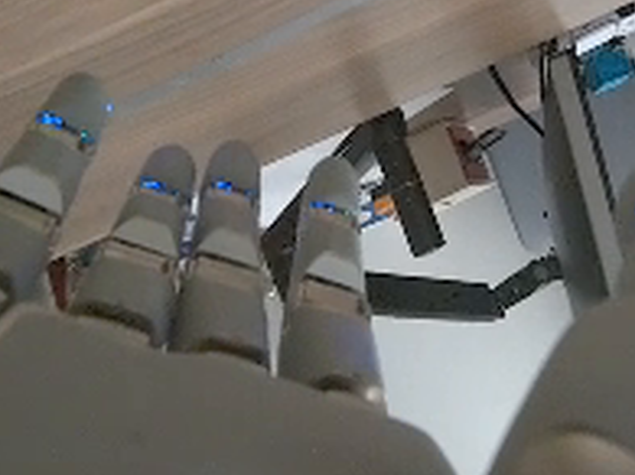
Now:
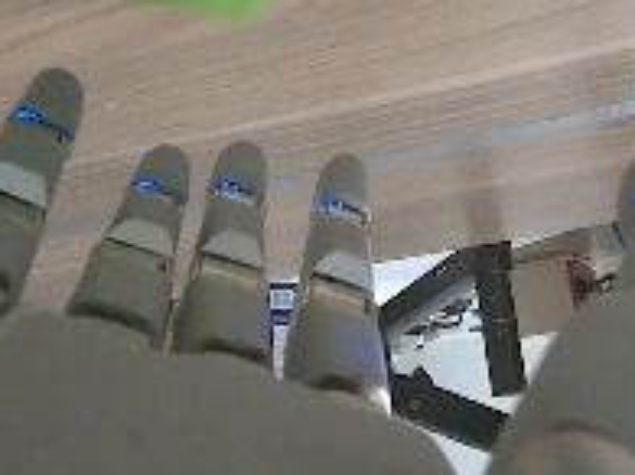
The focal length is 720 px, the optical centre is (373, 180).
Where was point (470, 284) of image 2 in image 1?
[372, 159]
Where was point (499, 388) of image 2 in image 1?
[419, 248]
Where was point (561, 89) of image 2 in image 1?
out of view
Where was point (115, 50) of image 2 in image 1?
out of view
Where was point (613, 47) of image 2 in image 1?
out of view
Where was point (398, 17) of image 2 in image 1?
out of view
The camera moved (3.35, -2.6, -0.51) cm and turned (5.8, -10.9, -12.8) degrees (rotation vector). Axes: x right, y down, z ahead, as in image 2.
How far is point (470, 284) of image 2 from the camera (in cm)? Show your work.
Match in image 1: (372, 159)
Lens distortion: small, but non-square pixels can throw off triangulation
Estimated depth ≈ 73.1 cm
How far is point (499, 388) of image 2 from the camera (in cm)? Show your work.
Match in image 1: (419, 248)
Lens distortion: small, but non-square pixels can throw off triangulation
Estimated depth ≈ 67.1 cm
